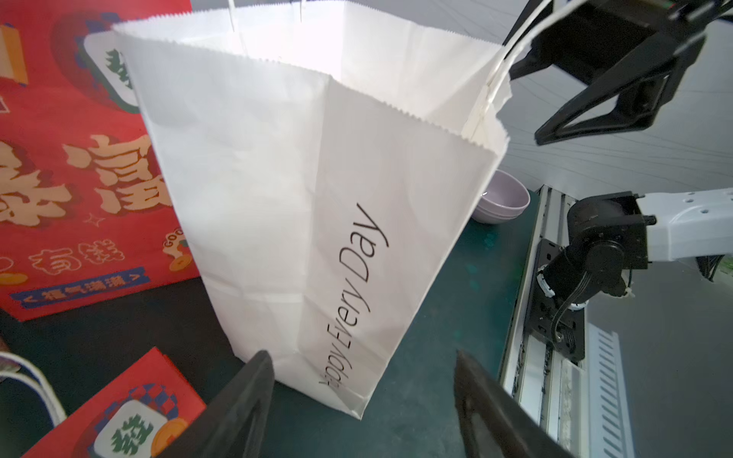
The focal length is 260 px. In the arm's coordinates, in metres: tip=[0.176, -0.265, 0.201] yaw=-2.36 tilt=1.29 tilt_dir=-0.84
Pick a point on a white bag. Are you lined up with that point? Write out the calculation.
White bag: at (326, 178)
Where the gripper would land if lowered vertically: (326, 451)
Gap right in the image ≈ -0.021 m
Gap up in the image ≈ 0.057 m
Image right, in the arm's axes = (cos(yaw), sin(yaw)) = (cos(-2.36), sin(-2.36)) = (-0.710, -0.704)
Image up, in the arm's axes = (-sin(yaw), cos(yaw)) = (0.704, -0.710)
Move = gap right × image right + gap up × image up = -0.021 × (-0.710, -0.704) + 0.057 × (0.704, -0.710) = (0.055, -0.026) m
Target = tip + move = (0.176, -0.265) + (0.055, -0.026) = (0.231, -0.291) m
Distance to move = √(0.055² + (-0.026)²) = 0.061 m
Lined up (within 0.02 m)? 0.061 ≥ 0.02, so no
